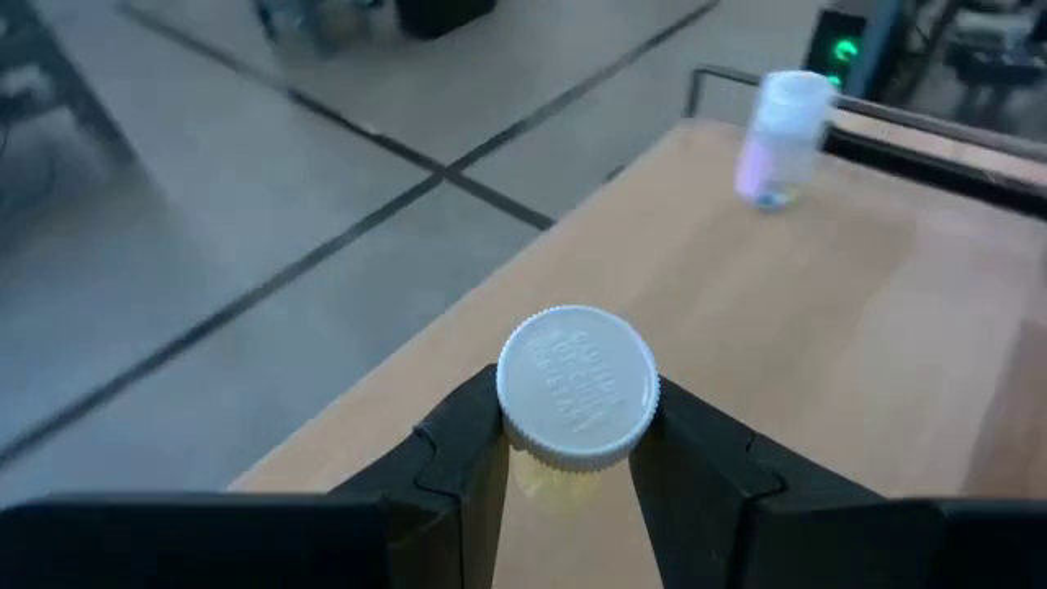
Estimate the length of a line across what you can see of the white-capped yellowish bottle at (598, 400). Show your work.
Physical size: about 2.4 cm
Edge pixels: (505, 418), (658, 390)
Apparent size = sqrt((658 - 505)^2 + (418 - 390)^2) = 156 px
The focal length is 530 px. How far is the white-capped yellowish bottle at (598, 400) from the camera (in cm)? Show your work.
Distance = focal length * physical size / apparent size = 530 * 2.4 / 156 = 8.2 cm
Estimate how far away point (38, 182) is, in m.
2.139
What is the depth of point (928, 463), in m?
0.181
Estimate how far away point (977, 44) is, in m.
1.942
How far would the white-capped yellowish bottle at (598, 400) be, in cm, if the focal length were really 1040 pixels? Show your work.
Distance = focal length * physical size / apparent size = 1040 * 2.4 / 156 = 16.0 cm
